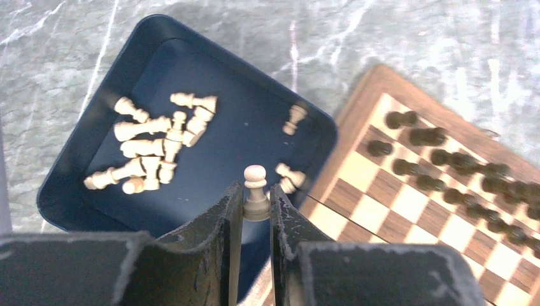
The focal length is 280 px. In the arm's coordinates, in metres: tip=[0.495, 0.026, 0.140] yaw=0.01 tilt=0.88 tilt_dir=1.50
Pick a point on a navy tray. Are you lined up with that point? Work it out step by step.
Navy tray: pixel (169, 62)
Going straight down, the gripper lands at: (251, 170)
Offset right in the image ≈ -0.079 m
Offset up in the image ≈ 0.105 m
Image right, in the arm's axes = (cos(yaw), sin(yaw)) = (cos(0.01), sin(0.01)) = (1.000, 0.010)
Image up, in the arm's axes = (-sin(yaw), cos(yaw)) = (-0.010, 1.000)
Move = offset right * image right + offset up * image up = -0.079 * (1.000, 0.010) + 0.105 * (-0.010, 1.000) = (-0.080, 0.104) m
Goal = tip + move = (0.495, 0.026) + (-0.080, 0.104) = (0.415, 0.130) m
Length of the move = sqrt((-0.080)^2 + 0.104^2) = 0.131 m
Lined up (within 0.02 m)? 0.131 >= 0.02, so no
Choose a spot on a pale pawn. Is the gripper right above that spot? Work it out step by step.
Pale pawn: pixel (124, 108)
Going straight down, the gripper lands at: (251, 170)
Offset right in the image ≈ -0.115 m
Offset up in the image ≈ 0.058 m
Image right, in the arm's axes = (cos(yaw), sin(yaw)) = (cos(0.01), sin(0.01)) = (1.000, 0.010)
Image up, in the arm's axes = (-sin(yaw), cos(yaw)) = (-0.010, 1.000)
Move = offset right * image right + offset up * image up = -0.115 * (1.000, 0.010) + 0.058 * (-0.010, 1.000) = (-0.116, 0.057) m
Goal = tip + move = (0.495, 0.026) + (-0.116, 0.057) = (0.379, 0.083) m
Length of the move = sqrt((-0.116)^2 + 0.057^2) = 0.129 m
Lined up (within 0.02 m)? 0.129 >= 0.02, so no
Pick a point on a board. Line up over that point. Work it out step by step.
Board: pixel (366, 205)
Going straight down, the gripper lands at: (251, 170)
Offset right in the image ≈ 0.110 m
Offset up in the image ≈ -0.032 m
Image right, in the arm's axes = (cos(yaw), sin(yaw)) = (cos(0.01), sin(0.01)) = (1.000, 0.010)
Image up, in the arm's axes = (-sin(yaw), cos(yaw)) = (-0.010, 1.000)
Move = offset right * image right + offset up * image up = 0.110 * (1.000, 0.010) + (-0.032) * (-0.010, 1.000) = (0.110, -0.031) m
Goal = tip + move = (0.495, 0.026) + (0.110, -0.031) = (0.605, -0.005) m
Length of the move = sqrt(0.110^2 + (-0.031)^2) = 0.114 m
Already lined up (within 0.02 m)? 0.114 >= 0.02, so no
